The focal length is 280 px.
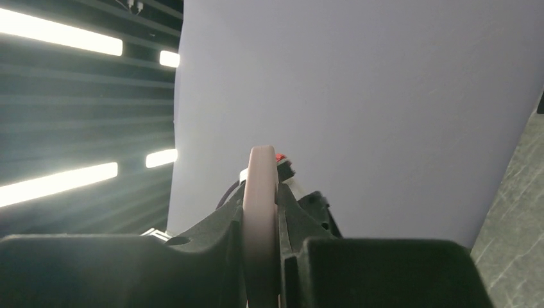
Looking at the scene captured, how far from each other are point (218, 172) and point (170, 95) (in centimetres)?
197.6

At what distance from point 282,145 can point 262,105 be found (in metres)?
0.125

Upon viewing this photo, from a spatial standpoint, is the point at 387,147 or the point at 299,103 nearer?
the point at 387,147

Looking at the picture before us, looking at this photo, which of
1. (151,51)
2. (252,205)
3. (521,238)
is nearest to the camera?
(252,205)

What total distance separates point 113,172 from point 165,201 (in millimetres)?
918

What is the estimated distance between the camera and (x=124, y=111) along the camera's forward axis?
7.099 feet

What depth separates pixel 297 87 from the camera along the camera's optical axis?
0.723 meters

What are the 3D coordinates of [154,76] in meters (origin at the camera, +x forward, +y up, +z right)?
(2.333, 0.640, -1.034)

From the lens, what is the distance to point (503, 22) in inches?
21.55

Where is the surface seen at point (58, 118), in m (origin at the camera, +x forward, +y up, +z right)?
(1.722, 0.214, -1.370)

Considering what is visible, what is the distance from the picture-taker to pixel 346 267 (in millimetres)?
32

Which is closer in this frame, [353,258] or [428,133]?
[353,258]

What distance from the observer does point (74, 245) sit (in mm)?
34

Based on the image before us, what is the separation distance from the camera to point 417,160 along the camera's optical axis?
2.159 ft

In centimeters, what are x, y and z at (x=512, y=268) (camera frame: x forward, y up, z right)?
(45.9, -19.3, 39.3)

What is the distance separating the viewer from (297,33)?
0.692 metres

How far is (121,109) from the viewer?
6.994ft

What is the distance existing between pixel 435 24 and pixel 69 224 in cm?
246.3

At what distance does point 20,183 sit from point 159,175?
4.078ft

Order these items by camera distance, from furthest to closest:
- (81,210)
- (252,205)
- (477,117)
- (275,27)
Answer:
(81,210) → (275,27) → (477,117) → (252,205)

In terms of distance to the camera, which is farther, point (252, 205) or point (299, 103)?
point (299, 103)

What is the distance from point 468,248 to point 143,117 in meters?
2.381

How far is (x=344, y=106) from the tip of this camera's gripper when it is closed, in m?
0.585

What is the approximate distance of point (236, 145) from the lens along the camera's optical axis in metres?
0.826

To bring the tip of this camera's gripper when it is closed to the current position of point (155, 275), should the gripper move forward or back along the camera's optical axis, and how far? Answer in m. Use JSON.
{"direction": "back", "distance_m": 0.111}

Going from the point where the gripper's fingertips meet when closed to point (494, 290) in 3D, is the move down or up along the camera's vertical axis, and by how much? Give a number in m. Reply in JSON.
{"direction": "down", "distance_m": 0.228}

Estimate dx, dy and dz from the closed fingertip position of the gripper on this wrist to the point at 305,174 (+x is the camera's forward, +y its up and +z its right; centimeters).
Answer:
(61.9, -4.2, 8.5)
